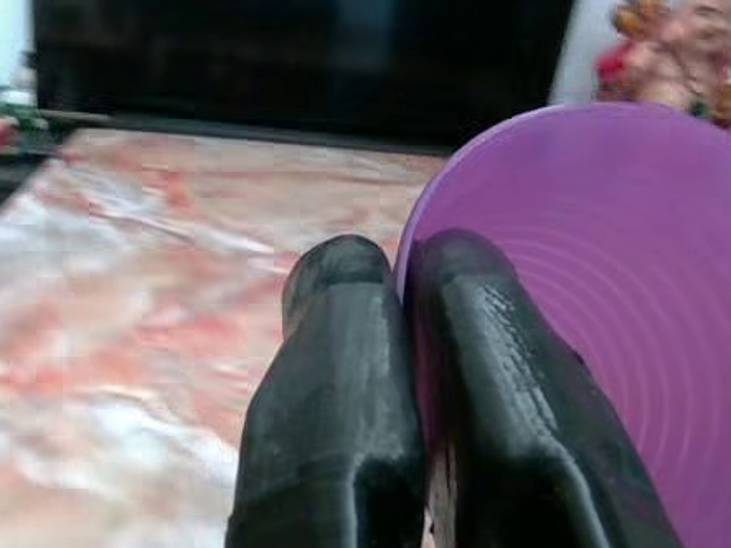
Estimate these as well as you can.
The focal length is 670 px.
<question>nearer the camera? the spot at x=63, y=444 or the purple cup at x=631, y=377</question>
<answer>the purple cup at x=631, y=377</answer>
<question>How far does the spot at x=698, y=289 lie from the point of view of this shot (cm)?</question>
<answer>12.1 centimeters</answer>
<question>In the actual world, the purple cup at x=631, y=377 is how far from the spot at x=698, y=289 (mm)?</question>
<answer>19 millimeters</answer>
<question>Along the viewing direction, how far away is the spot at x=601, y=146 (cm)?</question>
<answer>11.5 centimeters</answer>
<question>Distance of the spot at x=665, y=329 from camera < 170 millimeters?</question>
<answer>yes</answer>
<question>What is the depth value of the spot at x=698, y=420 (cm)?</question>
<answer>11.9 centimeters</answer>
